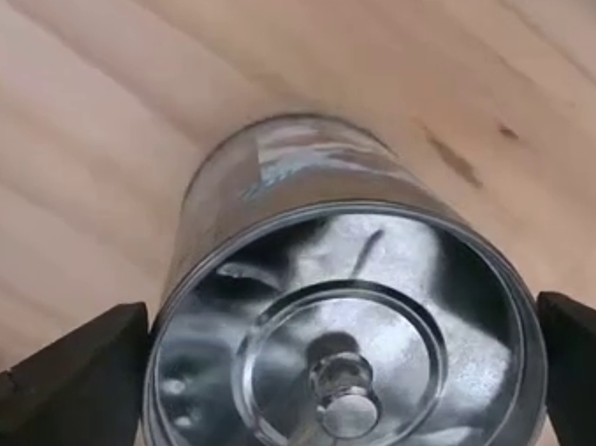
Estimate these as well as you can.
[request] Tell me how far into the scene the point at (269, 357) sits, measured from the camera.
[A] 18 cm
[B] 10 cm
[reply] B
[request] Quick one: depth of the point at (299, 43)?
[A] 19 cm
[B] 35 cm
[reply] A
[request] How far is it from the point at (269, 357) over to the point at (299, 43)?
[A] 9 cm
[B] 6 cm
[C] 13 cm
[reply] C
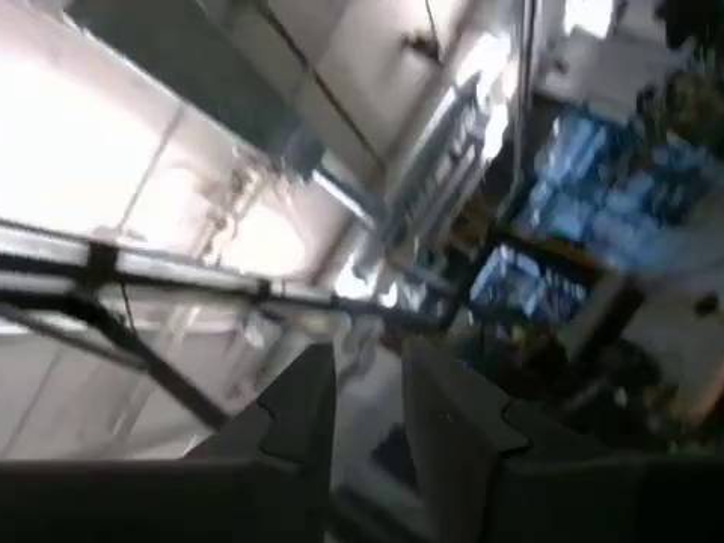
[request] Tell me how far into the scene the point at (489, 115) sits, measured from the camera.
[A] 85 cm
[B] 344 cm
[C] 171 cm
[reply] B
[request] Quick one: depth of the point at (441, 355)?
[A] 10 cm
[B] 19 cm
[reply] A
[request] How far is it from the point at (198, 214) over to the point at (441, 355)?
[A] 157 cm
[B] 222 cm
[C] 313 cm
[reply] B
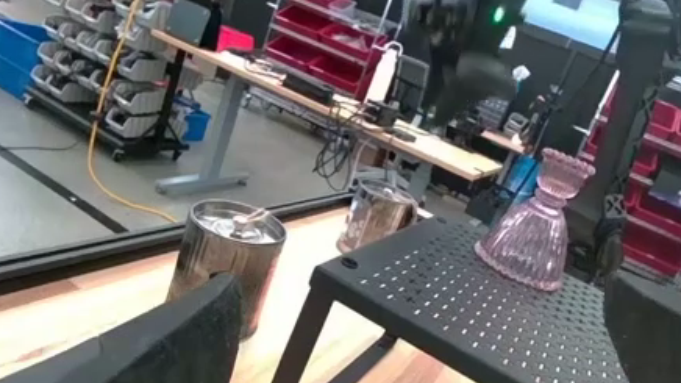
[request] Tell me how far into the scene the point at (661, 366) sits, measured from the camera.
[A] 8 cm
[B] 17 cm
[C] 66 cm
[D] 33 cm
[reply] A
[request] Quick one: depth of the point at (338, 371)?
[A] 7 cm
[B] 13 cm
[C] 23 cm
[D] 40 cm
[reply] D
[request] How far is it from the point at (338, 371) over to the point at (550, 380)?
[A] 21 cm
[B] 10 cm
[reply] A
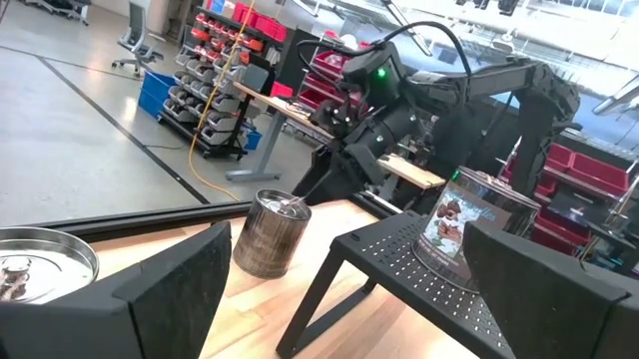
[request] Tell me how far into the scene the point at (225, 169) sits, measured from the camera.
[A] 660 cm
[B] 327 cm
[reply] B
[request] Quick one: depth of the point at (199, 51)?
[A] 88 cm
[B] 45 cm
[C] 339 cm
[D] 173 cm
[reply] C
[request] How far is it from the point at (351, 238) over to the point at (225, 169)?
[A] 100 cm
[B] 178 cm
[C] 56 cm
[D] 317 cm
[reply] D
